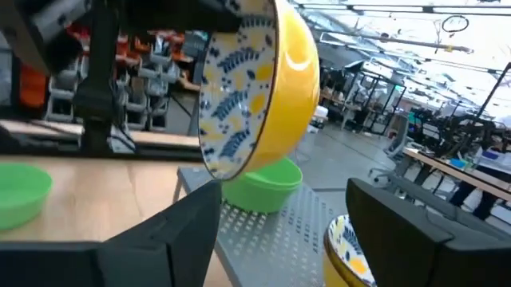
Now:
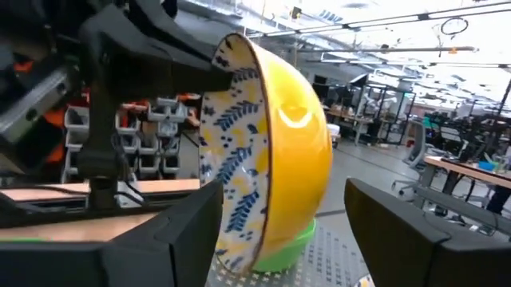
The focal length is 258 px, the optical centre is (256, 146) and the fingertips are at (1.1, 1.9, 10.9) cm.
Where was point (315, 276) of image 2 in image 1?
[294, 235]
